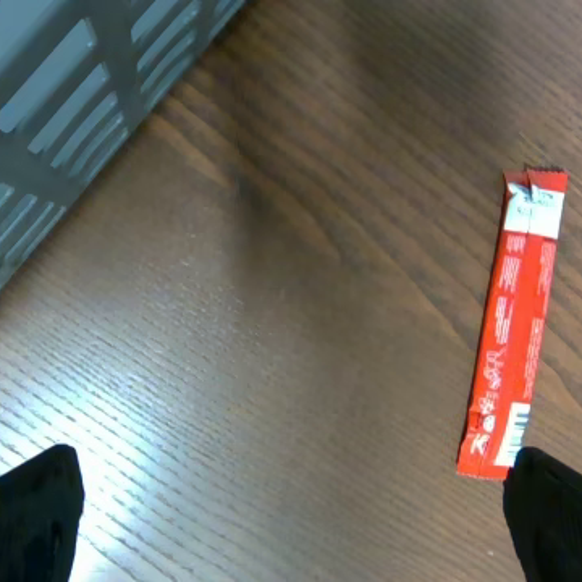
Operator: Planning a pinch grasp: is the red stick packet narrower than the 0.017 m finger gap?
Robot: no
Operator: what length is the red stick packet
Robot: 0.156 m
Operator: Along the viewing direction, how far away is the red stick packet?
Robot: 0.262 m
